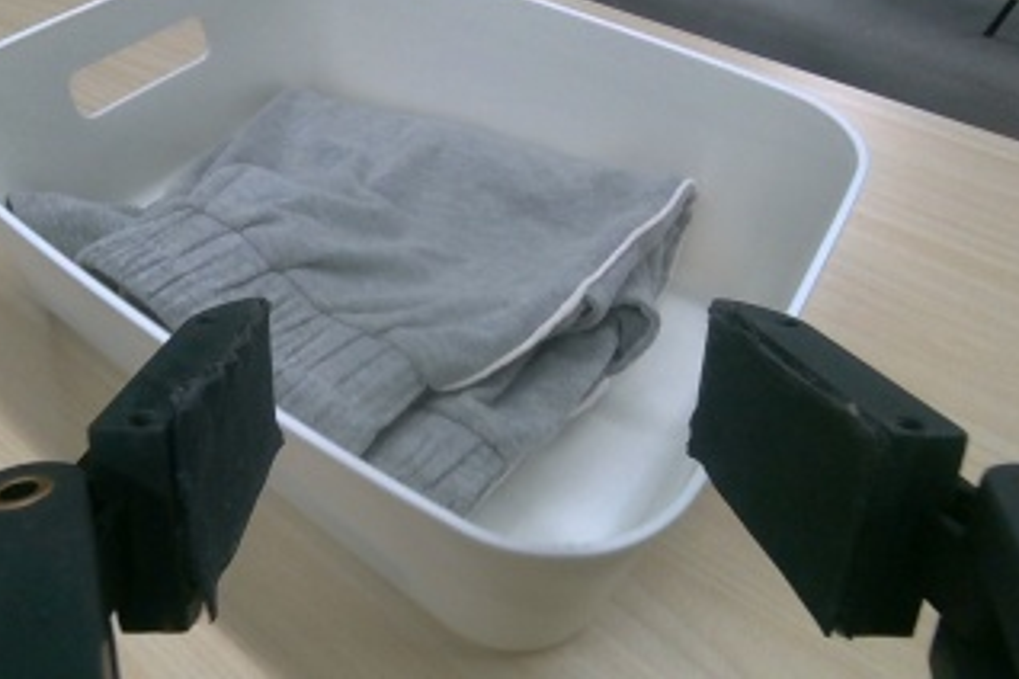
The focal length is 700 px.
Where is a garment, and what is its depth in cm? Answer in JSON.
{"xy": [418, 261], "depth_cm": 26.8}
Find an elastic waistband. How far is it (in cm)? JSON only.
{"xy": [289, 334], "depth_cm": 22.9}
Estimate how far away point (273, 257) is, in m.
0.241
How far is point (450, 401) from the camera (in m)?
0.214
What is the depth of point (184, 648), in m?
0.206
